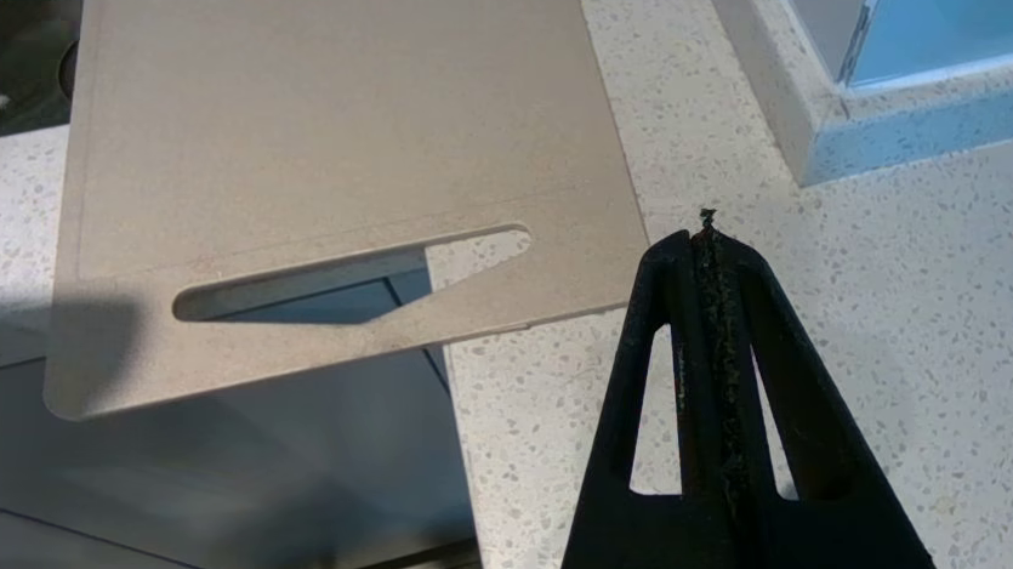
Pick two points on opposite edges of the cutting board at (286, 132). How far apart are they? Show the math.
Physical span ≈ 26.5 cm
Endpoints: (70, 132), (615, 132)
Span in pixels = 615 − 70 = 545 px
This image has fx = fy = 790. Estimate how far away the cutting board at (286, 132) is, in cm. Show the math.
Depth = focal length × physical span / span in pixels = 790 × 26.5 / 545 = 38.4 cm
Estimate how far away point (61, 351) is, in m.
0.33
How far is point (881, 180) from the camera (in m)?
0.35
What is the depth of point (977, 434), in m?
0.30
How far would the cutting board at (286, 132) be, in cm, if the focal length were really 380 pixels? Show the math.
Depth = focal length × physical span / span in pixels = 380 × 26.5 / 545 = 18.5 cm
